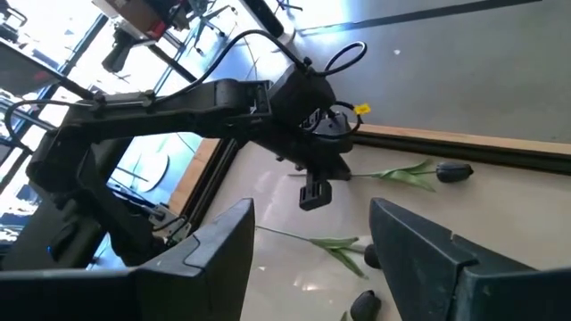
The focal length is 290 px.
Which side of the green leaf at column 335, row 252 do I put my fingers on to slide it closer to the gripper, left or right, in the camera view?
right

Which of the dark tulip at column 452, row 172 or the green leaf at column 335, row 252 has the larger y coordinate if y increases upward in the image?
the dark tulip

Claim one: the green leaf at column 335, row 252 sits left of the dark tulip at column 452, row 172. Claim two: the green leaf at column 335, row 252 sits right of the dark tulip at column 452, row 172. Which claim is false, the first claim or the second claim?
the second claim

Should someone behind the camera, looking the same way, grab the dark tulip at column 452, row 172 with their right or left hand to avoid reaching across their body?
right

